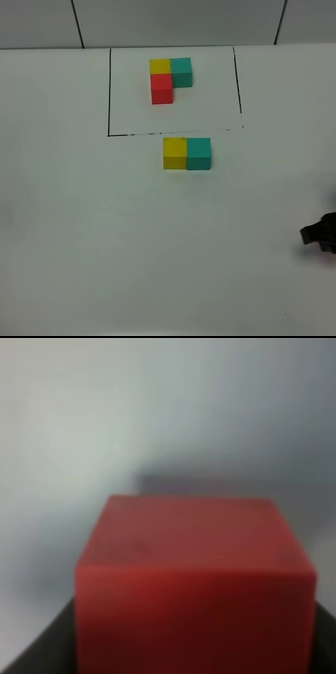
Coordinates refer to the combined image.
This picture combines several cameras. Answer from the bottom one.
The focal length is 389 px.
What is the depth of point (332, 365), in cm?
12.8
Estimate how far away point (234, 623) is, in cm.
8.1
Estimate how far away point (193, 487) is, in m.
0.141
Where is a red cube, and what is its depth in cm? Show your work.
Location: (195, 588)
Opposite edges: (76, 585), (315, 585)
Size in pixels = 315 - 76 = 239 px
True size ~ 4.9 cm
Distance from the camera = focal length * true size / size in pixels = 389 * 4.9 / 239 = 8.0 cm
